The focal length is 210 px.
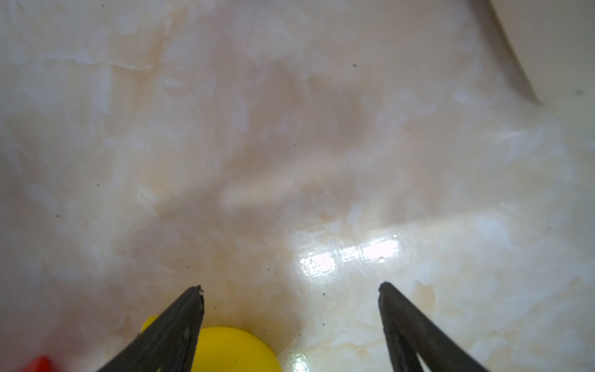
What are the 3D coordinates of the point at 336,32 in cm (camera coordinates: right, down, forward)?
(2.3, -6.7, 10.2)

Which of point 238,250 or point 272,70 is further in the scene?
point 238,250

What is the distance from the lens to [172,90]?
117mm

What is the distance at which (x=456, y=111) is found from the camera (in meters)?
0.103

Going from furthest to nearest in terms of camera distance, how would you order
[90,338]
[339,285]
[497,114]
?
1. [90,338]
2. [339,285]
3. [497,114]

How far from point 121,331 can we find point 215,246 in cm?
11.0

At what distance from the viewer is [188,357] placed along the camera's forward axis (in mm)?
82

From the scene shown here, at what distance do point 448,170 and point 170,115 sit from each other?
0.511 feet

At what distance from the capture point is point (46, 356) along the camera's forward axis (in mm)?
178

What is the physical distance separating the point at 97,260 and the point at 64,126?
87 millimetres

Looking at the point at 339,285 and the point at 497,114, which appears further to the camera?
the point at 339,285

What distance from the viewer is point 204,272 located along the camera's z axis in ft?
0.462

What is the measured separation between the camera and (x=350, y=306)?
0.133m

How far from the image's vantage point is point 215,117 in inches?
4.64

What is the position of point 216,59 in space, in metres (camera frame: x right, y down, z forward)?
(-0.039, -0.059, 0.111)

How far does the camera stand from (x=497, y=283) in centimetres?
11.9

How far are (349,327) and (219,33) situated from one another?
181 millimetres
